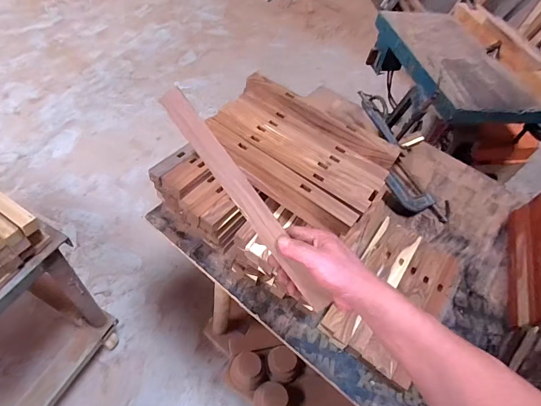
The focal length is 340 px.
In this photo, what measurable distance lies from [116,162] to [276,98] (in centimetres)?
135.8

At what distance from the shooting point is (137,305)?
52.84 inches

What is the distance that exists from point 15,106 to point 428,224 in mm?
2195

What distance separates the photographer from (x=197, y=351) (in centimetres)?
127.7

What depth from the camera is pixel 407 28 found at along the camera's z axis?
4.230 ft

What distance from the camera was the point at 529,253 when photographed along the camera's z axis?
0.78m

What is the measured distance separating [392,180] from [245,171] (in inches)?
17.69

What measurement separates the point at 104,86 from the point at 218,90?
71.9 centimetres

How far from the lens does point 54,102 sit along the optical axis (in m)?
1.93

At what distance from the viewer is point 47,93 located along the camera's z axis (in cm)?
197.7

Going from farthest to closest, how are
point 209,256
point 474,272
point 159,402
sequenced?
point 159,402 → point 474,272 → point 209,256

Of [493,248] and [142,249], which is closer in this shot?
[493,248]

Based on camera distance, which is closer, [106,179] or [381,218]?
[381,218]

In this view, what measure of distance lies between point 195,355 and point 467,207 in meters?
1.03

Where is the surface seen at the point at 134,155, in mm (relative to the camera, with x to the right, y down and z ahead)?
(-739, -258, 1806)

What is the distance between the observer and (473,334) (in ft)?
2.37

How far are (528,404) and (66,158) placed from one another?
6.490ft

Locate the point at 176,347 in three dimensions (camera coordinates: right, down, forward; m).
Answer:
(-0.361, 0.550, 1.277)

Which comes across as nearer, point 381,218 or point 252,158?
point 252,158

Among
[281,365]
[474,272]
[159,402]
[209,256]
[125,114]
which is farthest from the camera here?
[125,114]

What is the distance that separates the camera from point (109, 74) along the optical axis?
84.56 inches

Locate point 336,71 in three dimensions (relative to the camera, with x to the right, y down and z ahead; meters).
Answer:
(0.431, -0.874, 2.308)

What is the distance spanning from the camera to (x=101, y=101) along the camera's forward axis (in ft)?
6.53
